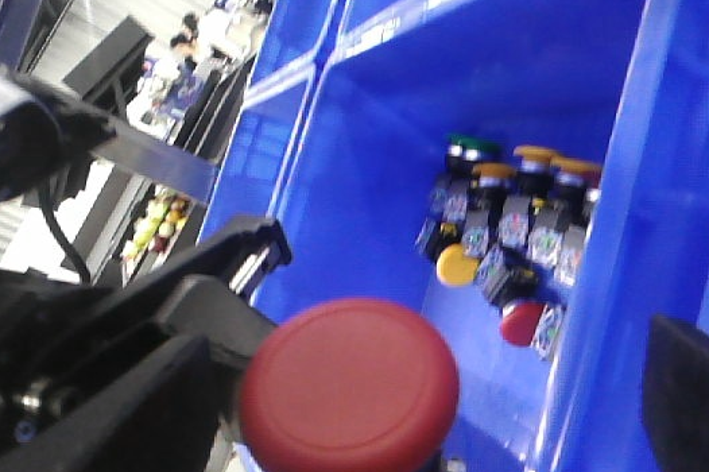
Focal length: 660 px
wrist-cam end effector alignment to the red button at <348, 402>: left by 1.5 centimetres / down by 0.9 centimetres
